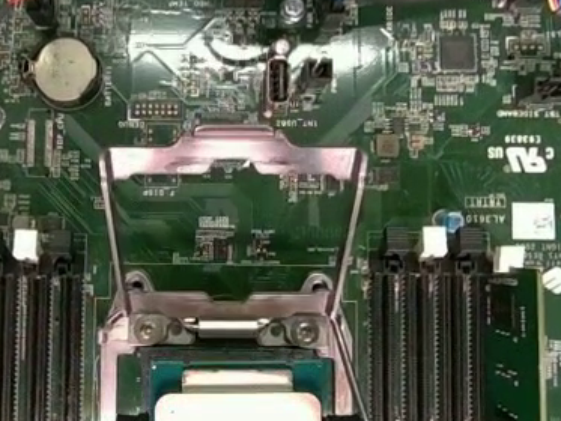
> Give the depth of point (394, 122) relative to the camera. Measure in cm.
19.1cm or so.
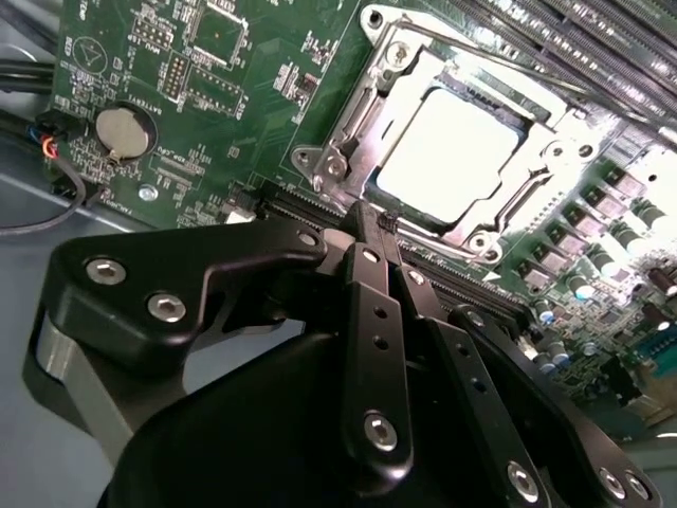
> Give the depth of the green board at (243, 75) relative to the camera. Measure in cm.
15.2cm or so.
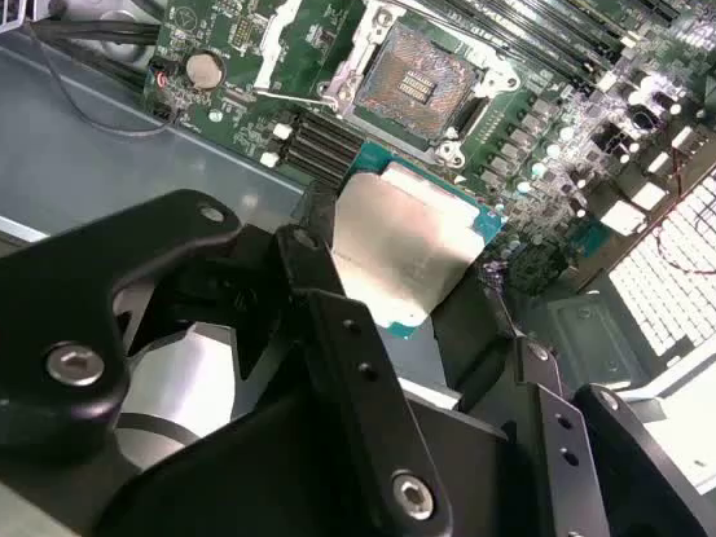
> Give the depth of the green motherboard at (238, 18) relative to the camera. Measure in cm.
28.4cm or so.
